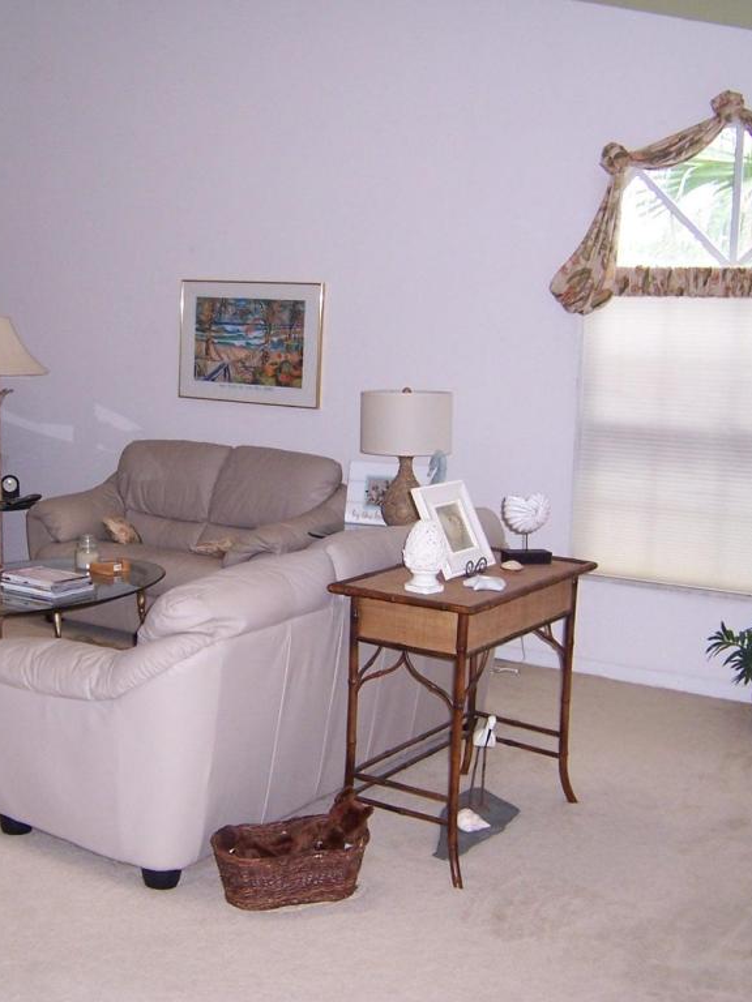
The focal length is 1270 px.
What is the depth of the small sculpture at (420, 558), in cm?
365.8
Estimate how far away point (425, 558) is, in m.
3.596
